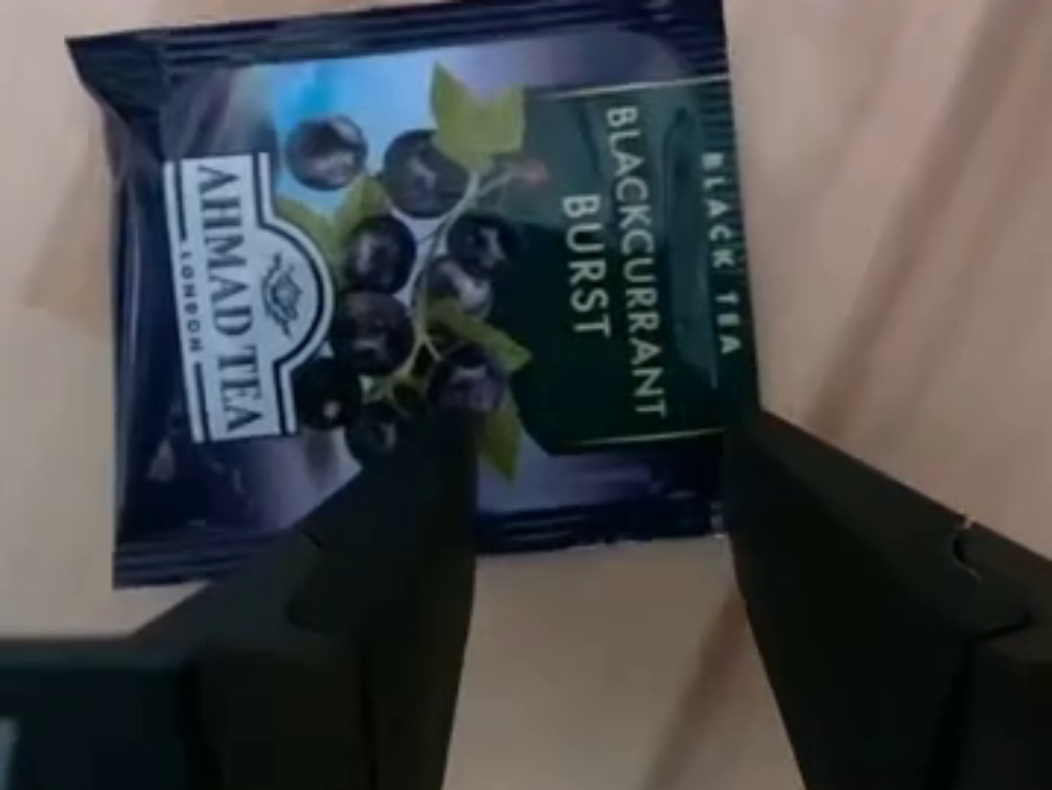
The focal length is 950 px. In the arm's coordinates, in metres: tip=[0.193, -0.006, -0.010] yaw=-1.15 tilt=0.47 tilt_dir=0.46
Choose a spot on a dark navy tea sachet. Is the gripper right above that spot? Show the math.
Dark navy tea sachet: pixel (424, 312)
Where the gripper would land: (607, 455)
Gap right in the picture ≈ -0.020 m
Gap up in the picture ≈ 0.016 m
Picture right, in the arm's axes = (cos(yaw), sin(yaw)) = (cos(-1.15), sin(-1.15)) = (0.408, -0.913)
Picture up, in the arm's axes = (-sin(yaw), cos(yaw)) = (0.913, 0.408)
Move = gap right × picture right + gap up × picture up = -0.020 × (0.408, -0.913) + 0.016 × (0.913, 0.408) = (0.006, 0.025) m
Goal = tip + move = (0.193, -0.006) + (0.006, 0.025) = (0.199, 0.019) m
Length of the move = √(0.006² + 0.025²) = 0.026 m
Lined up (within 0.02 m)? 0.026 ≥ 0.02, so no
